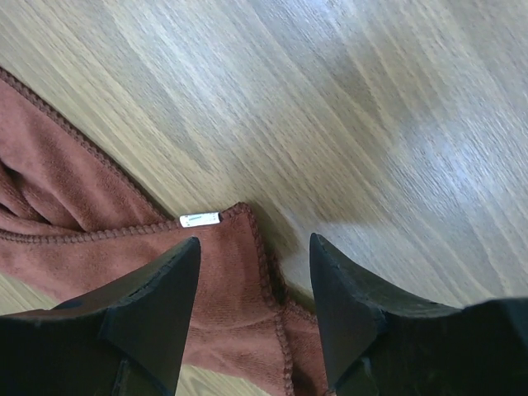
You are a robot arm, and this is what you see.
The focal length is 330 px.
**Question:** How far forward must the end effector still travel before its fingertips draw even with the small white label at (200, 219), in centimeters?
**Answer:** 2.4

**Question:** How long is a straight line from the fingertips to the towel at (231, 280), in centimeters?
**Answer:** 3.3

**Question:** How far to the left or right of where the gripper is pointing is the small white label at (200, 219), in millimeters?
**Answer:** left: 30

